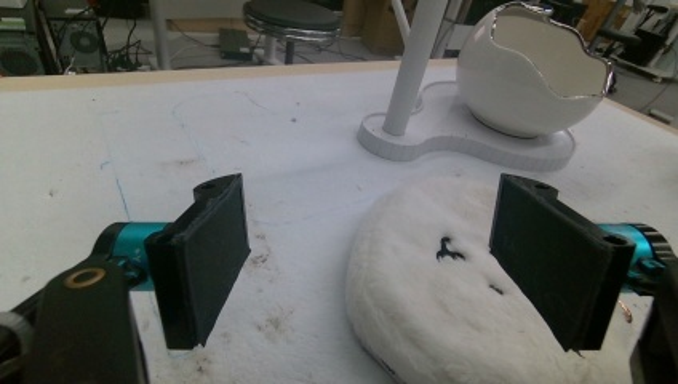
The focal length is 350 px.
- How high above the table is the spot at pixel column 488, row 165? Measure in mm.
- 0mm
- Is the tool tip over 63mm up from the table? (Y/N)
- Y
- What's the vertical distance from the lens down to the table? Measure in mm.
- 154mm
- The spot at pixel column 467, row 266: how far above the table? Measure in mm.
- 22mm
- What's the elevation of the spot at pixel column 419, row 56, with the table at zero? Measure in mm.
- 81mm
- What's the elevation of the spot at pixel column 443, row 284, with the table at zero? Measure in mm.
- 23mm
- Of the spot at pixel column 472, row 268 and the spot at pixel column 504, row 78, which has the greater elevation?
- the spot at pixel column 504, row 78
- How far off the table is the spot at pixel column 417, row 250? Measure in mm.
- 22mm
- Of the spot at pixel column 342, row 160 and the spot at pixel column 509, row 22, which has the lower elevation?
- the spot at pixel column 342, row 160
